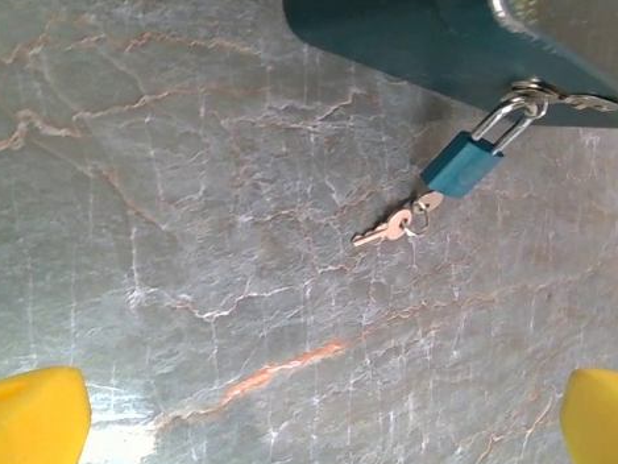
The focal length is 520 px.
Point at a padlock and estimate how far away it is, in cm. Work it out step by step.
Pixel: (469, 157)
Edge pixels: (437, 190), (529, 98)
Size in pixels = sqrt((529 - 437)^2 + (190 - 98)^2) = 130 px
Actual size ≈ 4.7 cm
Distance from the camera = focal length * actual size / size in pixels = 520 * 4.7 / 130 = 18.8 cm
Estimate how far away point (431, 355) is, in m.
0.24
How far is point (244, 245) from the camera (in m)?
0.17
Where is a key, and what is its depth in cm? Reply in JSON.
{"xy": [393, 230], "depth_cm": 21.0}
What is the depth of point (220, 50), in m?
0.15
